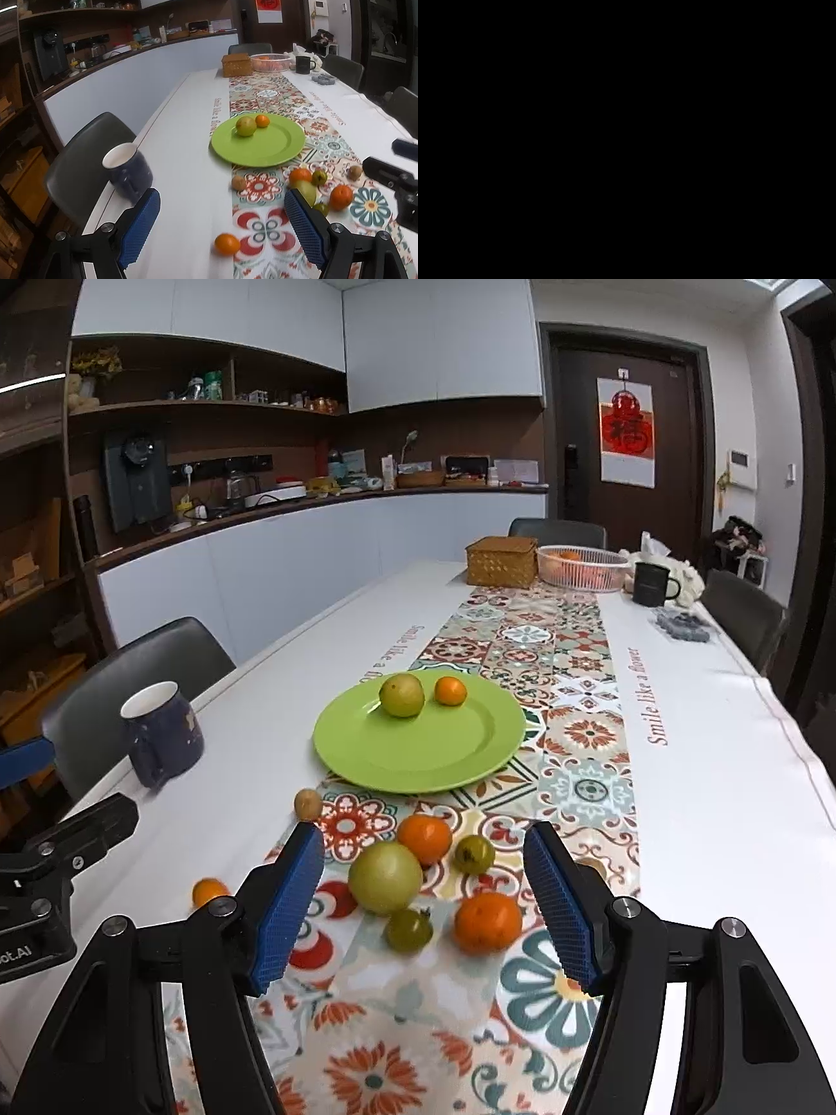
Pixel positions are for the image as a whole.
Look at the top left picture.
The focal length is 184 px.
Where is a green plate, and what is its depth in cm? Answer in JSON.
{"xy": [281, 155], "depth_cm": 36.0}
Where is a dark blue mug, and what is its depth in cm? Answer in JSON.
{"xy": [129, 172], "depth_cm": 29.8}
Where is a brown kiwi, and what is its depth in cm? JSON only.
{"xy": [238, 182], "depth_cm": 30.9}
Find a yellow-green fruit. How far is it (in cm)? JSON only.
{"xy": [246, 126], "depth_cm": 41.6}
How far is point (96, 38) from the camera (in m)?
1.22
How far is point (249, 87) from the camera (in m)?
0.77
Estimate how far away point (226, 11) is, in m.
1.80
